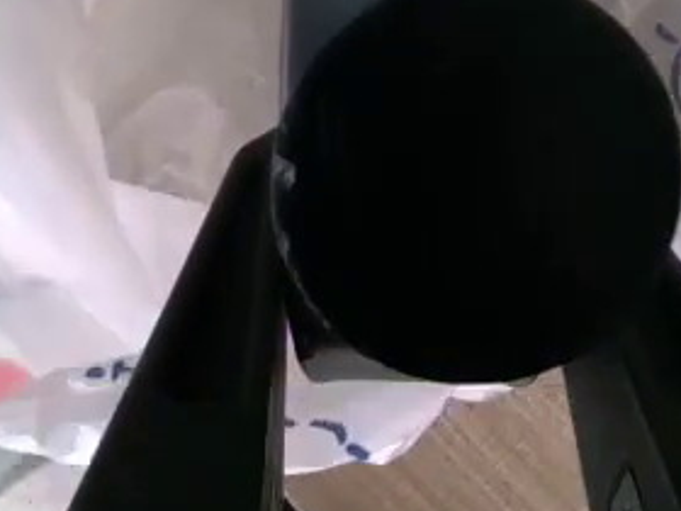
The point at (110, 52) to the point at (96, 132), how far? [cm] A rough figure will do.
4
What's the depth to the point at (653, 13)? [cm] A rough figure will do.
24
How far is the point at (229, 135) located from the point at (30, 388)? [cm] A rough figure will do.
15
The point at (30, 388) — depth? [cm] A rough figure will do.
15
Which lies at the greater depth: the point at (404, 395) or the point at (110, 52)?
point at (110, 52)
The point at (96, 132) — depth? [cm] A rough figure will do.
25
